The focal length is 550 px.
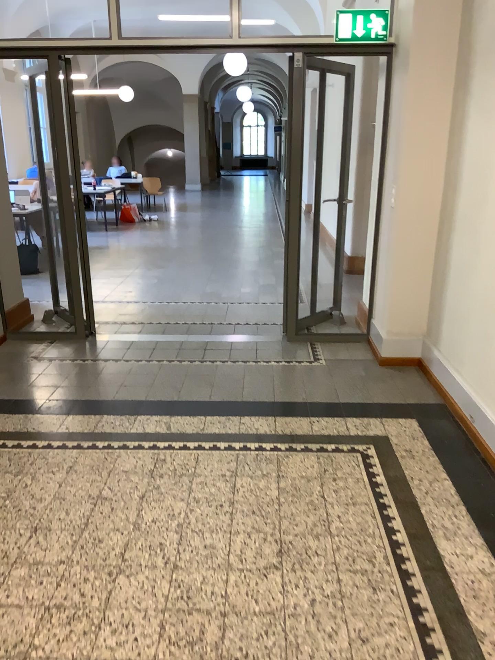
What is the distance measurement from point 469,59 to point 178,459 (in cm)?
271

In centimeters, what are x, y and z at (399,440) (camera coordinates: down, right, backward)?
(63, 81, -292)

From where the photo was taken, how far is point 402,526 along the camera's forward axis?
2.27m

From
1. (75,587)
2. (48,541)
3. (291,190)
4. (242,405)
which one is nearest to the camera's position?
(75,587)

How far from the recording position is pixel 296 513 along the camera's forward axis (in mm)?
2363

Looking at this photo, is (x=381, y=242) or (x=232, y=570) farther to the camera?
(x=381, y=242)

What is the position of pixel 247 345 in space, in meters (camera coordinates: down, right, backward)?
(0.18, 0.01, -4.29)

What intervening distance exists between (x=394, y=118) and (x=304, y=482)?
2.47m

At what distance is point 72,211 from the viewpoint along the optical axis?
4.50m

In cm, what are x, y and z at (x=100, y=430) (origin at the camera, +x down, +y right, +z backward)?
(60, -81, -304)

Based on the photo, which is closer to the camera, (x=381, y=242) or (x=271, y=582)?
(x=271, y=582)

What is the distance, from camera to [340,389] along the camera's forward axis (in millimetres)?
3533

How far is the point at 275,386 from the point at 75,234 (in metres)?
2.25

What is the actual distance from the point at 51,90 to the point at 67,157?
47cm

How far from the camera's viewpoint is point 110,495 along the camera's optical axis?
2.47 meters

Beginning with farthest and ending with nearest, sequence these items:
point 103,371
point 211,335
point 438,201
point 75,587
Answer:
point 211,335, point 103,371, point 438,201, point 75,587

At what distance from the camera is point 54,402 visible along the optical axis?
337 centimetres

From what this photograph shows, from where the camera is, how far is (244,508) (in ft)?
7.87

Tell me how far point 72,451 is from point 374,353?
7.55 ft

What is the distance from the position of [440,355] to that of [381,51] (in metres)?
2.19

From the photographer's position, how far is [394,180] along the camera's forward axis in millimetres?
3701

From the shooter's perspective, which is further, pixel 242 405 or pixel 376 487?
pixel 242 405

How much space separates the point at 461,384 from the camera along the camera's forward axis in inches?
124
